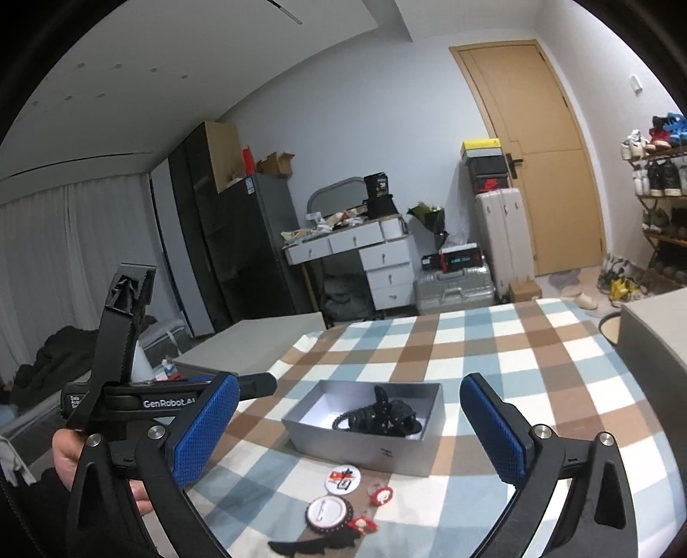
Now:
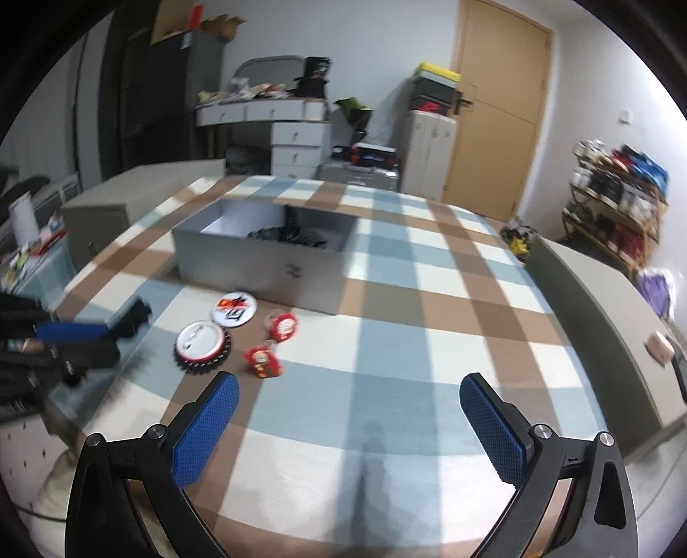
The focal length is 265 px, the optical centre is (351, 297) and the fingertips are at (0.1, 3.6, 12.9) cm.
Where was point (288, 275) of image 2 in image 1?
[383, 455]
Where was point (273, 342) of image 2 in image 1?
[374, 507]
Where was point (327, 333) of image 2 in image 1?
[419, 496]
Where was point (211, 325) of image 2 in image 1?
[332, 498]
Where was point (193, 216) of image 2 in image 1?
[300, 403]
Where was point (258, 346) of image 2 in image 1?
[362, 512]
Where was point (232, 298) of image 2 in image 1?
[341, 471]
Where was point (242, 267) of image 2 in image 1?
[346, 448]
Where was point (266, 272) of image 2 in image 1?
[365, 452]
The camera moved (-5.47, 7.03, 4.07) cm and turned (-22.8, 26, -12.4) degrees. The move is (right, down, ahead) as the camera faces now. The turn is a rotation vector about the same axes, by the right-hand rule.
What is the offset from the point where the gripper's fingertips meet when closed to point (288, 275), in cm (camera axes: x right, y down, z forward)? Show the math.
In image 1: (383, 455)
Lens distortion: too large to triangulate
Estimated depth ≈ 22.3 cm
Right of the camera = (x - centre x) · depth / focal length = (288 - 351) · 22.3 / 265 = -5.3 cm
Down from the camera = (y - centre y) · depth / focal length = (275 - 297) · 22.3 / 265 = -1.9 cm
Offset = (right, down, depth) - fingertips = (-5.3, -1.9, 22.3) - (0.1, 3.6, 12.9) = (-5.4, -5.5, 9.4) cm
Is that point where the fingertips would close? no
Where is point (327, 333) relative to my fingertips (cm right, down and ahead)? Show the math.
In image 1: (419, 496)
Lens distortion: too large to triangulate
Estimated depth ≈ 22.5 cm
Right of the camera = (x - centre x) · depth / focal length = (327 - 351) · 22.5 / 265 = -2.0 cm
Down from the camera = (y - centre y) · depth / focal length = (333 - 297) · 22.5 / 265 = 3.1 cm
Offset = (right, down, depth) - fingertips = (-2.0, 3.1, 22.5) - (0.1, 3.6, 12.9) = (-2.1, -0.5, 9.6) cm
Is that point where the fingertips would close? no
